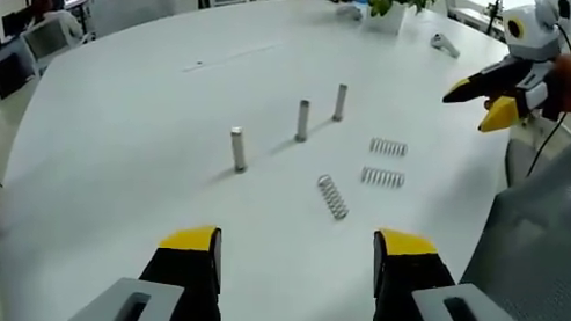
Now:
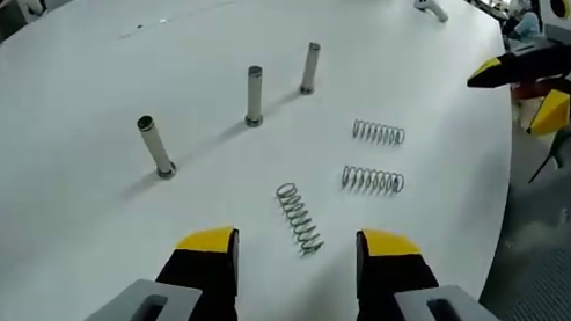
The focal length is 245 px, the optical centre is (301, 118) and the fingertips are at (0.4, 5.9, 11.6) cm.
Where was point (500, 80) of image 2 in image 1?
[471, 95]
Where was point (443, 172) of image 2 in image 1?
[435, 174]
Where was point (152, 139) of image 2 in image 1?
[239, 143]
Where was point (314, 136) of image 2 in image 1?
[343, 149]
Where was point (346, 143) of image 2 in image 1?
[365, 153]
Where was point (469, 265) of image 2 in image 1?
[458, 243]
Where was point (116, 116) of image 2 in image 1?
[182, 132]
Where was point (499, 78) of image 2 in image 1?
[469, 93]
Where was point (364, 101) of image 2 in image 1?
[380, 124]
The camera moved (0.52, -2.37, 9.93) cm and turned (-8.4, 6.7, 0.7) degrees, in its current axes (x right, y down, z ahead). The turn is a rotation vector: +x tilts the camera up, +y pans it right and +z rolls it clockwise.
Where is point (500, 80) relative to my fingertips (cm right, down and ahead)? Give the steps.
In image 1: (471, 95)
Lens distortion: too large to triangulate
Depth by eye: about 19.6 cm
Right of the camera: about 21.4 cm
Down from the camera: about -4.1 cm
From the fingertips = (right, down, depth) - fingertips = (21.4, -4.1, 19.6) - (0.4, 5.9, 11.6) = (21.0, -10.0, 8.0) cm
Would the fingertips close on that exact spot? no
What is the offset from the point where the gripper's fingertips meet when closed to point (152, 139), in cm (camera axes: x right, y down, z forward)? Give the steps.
In image 1: (239, 143)
Lens distortion: too large to triangulate
Depth by eye: about 14.1 cm
Right of the camera: about -9.9 cm
Down from the camera: about 1.4 cm
From the fingertips = (right, down, depth) - fingertips = (-9.9, 1.4, 14.1) - (0.4, 5.9, 11.6) = (-10.3, -4.5, 2.5) cm
Would the fingertips close on that exact spot? no
